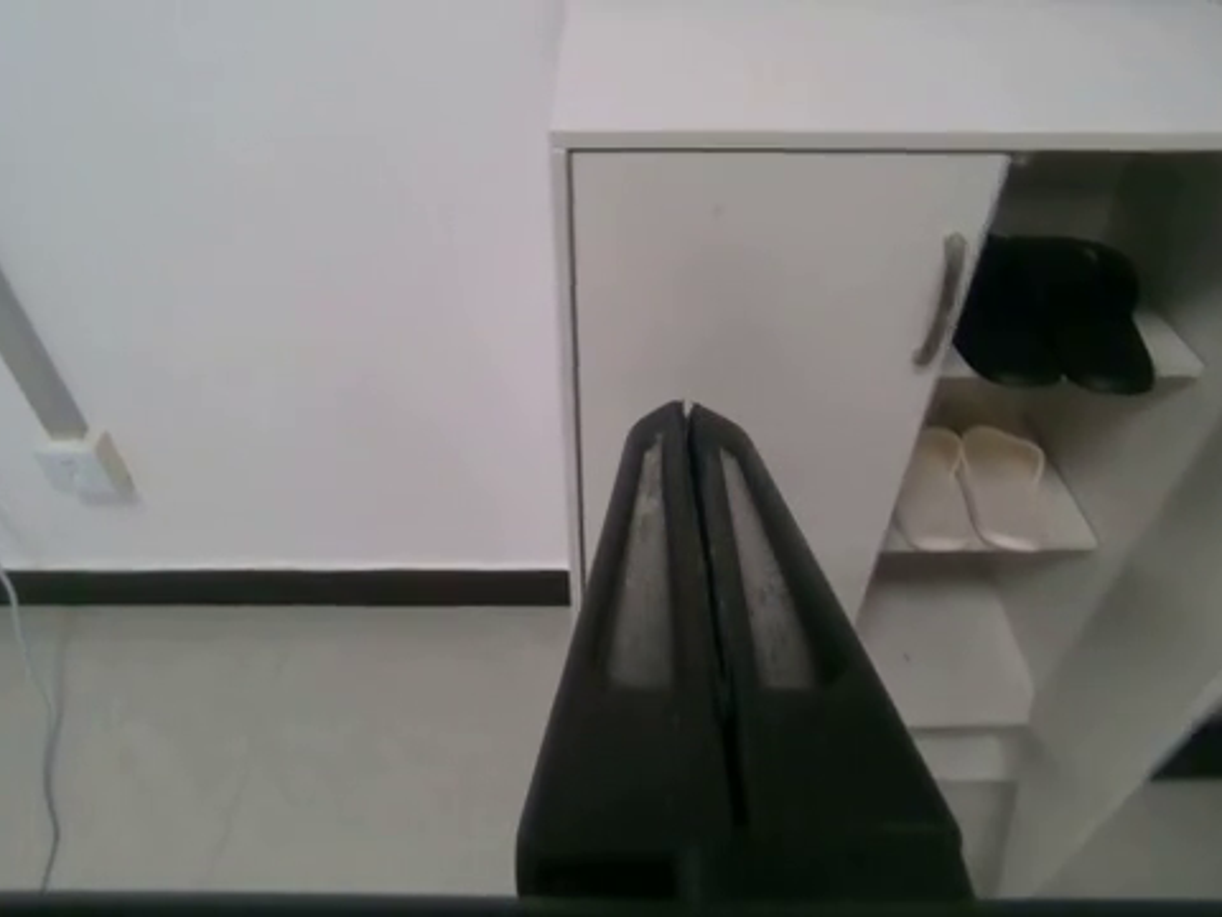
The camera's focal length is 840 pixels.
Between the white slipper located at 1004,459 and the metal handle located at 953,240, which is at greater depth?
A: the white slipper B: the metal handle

A: the white slipper

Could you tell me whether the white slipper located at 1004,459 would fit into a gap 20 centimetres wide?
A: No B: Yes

B: Yes

